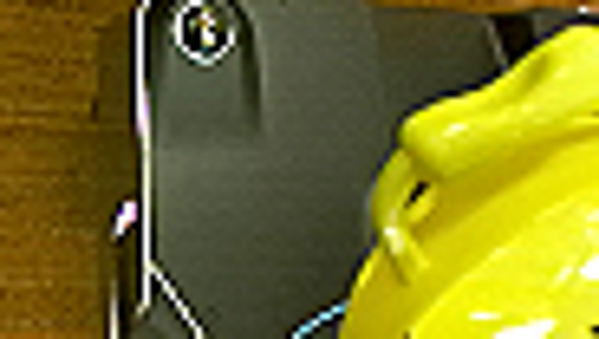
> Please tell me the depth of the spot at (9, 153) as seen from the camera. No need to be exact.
The camera is 27 inches from the spot at (9, 153).
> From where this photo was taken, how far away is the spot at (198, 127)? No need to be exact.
It's 19 inches away.
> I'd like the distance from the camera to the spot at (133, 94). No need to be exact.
Around 19 inches.
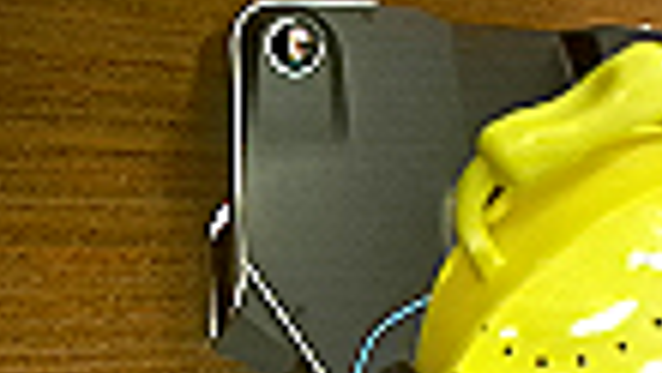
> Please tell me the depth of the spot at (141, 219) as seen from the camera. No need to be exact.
The camera is 28 inches from the spot at (141, 219).
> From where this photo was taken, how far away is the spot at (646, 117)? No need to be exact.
It's 5 inches away.
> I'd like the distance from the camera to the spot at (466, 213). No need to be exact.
Around 6 inches.
